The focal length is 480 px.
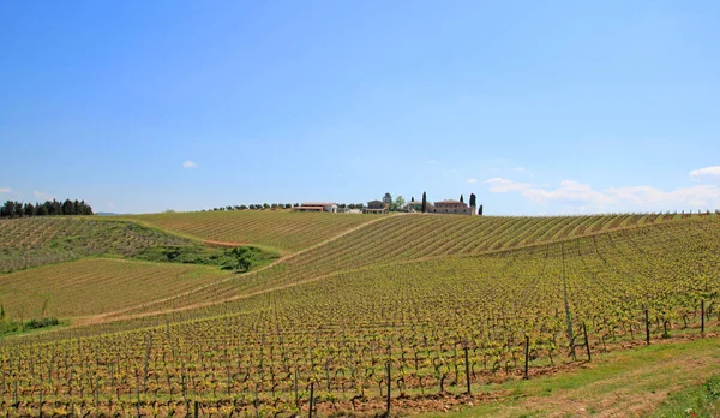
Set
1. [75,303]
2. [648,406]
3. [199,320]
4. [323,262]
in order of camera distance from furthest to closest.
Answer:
[323,262] → [75,303] → [199,320] → [648,406]

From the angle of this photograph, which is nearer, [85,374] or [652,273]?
[85,374]

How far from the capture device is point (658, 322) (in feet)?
78.7

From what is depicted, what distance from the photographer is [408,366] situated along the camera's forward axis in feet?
73.5

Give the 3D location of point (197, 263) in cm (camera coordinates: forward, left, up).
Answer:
(7512, 2569, -862)

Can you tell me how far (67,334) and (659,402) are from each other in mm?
43973

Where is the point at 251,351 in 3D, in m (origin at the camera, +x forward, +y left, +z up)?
(28.41, 6.49, -8.49)

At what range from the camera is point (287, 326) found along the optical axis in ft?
116

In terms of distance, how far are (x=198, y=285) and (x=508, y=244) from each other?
4430 centimetres

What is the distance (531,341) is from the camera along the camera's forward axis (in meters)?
23.4

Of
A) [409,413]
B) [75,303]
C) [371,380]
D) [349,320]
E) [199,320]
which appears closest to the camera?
[409,413]

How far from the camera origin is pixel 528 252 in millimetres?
64312

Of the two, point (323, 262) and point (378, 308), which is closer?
point (378, 308)

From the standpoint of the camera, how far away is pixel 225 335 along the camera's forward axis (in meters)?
33.8

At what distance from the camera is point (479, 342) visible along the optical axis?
82.3 feet

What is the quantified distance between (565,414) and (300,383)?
12.0 metres

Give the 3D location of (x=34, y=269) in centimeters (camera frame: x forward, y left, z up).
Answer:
(6962, 4770, -887)

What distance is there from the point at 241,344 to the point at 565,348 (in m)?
19.3

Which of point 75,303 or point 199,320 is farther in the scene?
point 75,303

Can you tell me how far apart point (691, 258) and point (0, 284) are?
81.3 meters

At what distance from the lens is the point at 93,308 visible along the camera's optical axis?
51.5 metres

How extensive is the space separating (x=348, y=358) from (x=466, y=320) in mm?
10708

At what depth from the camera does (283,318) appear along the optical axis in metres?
38.5
